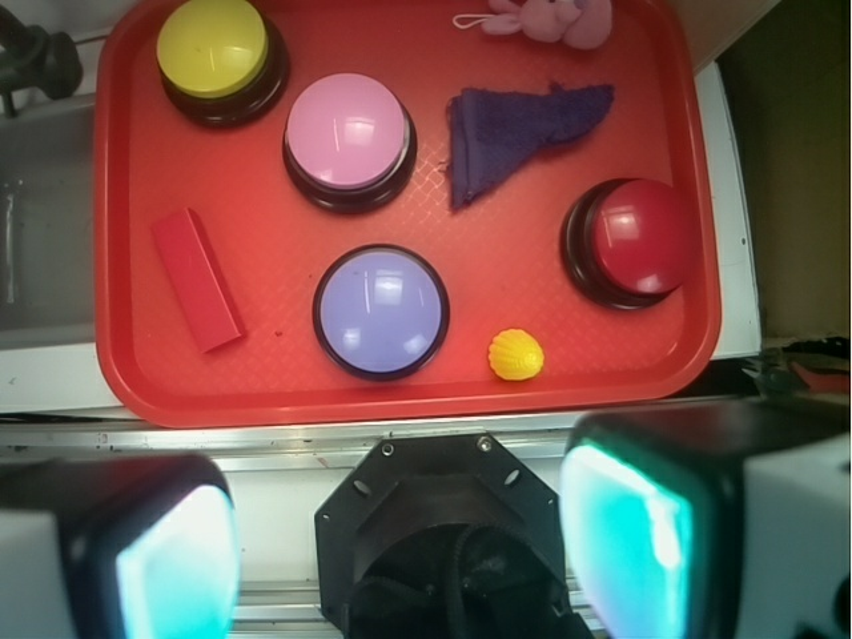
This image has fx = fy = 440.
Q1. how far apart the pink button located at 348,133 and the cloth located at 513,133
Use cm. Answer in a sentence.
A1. The distance separating the pink button located at 348,133 and the cloth located at 513,133 is roughly 10.6 cm.

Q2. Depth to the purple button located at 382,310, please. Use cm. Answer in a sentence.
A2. From the lens, the purple button located at 382,310 is about 26.1 cm away.

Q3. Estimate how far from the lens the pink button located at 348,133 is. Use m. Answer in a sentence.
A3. From the lens, the pink button located at 348,133 is about 0.268 m away.

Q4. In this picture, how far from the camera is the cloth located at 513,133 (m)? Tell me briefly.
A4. The depth of the cloth located at 513,133 is 0.281 m.

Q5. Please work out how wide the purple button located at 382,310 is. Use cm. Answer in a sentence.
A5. The span of the purple button located at 382,310 from edge to edge is 8.1 cm.

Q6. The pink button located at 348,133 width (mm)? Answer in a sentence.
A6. The real-world width of the pink button located at 348,133 is close to 76 mm.

